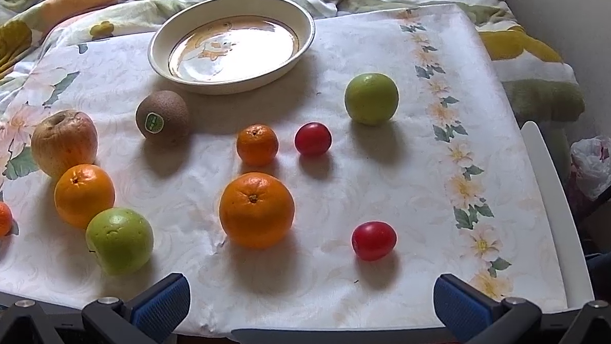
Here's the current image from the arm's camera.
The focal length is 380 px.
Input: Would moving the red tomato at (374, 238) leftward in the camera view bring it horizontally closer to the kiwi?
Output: yes
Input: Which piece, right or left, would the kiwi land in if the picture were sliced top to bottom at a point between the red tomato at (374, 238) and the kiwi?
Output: left
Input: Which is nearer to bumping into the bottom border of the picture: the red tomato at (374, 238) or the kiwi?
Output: the red tomato
